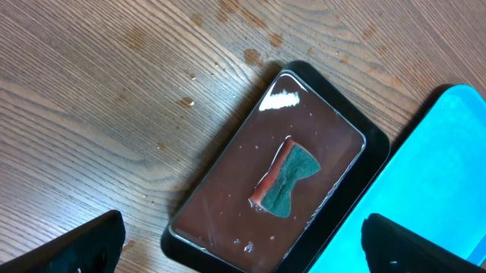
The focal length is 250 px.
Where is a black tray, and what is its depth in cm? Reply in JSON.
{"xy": [311, 243], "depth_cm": 34.1}
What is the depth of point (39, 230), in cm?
27.7
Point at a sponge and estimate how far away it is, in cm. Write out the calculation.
Location: (296, 165)
Edge pixels: (267, 211), (305, 150)
Size in pixels = sqrt((305 - 267)**2 + (211 - 150)**2) = 72 px
Real size ~ 9.1 cm
Distance from the camera = focal length * real size / size in pixels = 250 * 9.1 / 72 = 31.6 cm
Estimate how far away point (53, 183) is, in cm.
27.2
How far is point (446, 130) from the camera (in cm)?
38.4
